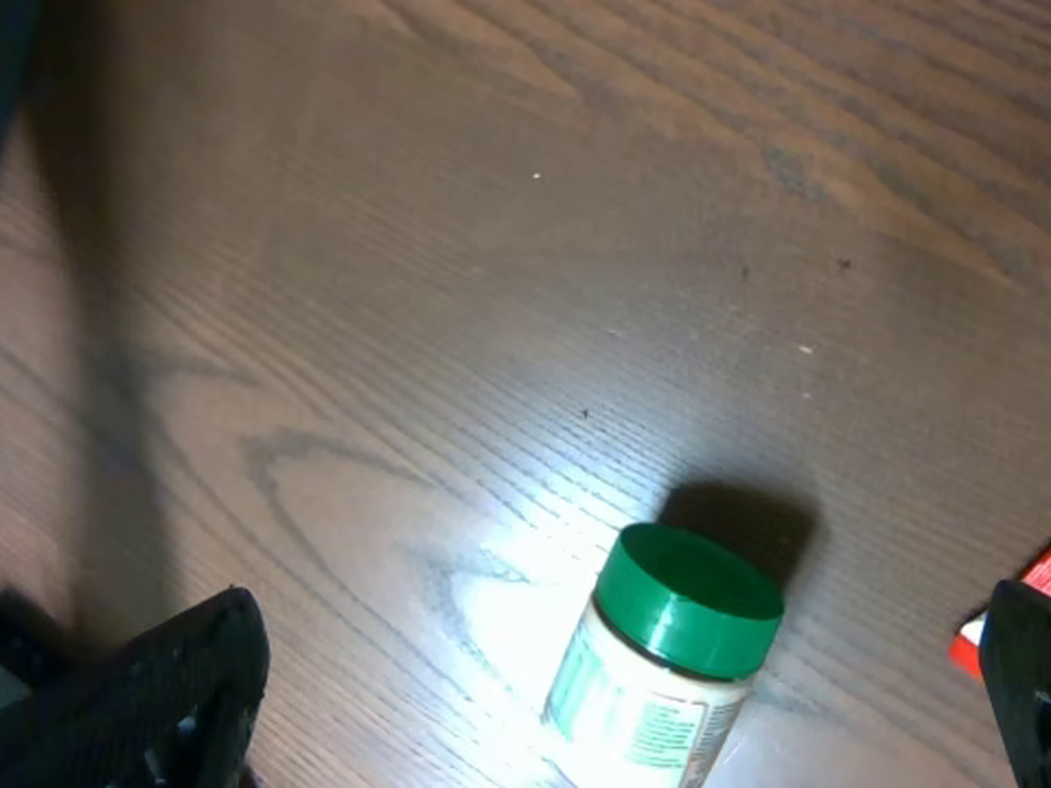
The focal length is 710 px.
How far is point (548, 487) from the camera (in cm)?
31.3
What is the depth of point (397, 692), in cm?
34.2
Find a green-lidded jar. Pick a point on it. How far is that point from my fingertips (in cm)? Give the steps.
Where the fingertips would meet: pixel (609, 652), depth ≈ 9.5 cm
Green-lidded jar: pixel (677, 624), depth ≈ 23.1 cm
Ahead = object depth − fingertip depth = 23.1 − 9.5 = 13.6 cm
Right of the fingertips ≈ 2.2 cm
Down from the fingertips ≈ 4.1 cm
Distance = √(ahead² + right² + down²) = √(13.6² + 2.2² + 4.1²) = 14.4 cm
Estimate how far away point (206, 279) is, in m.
0.360
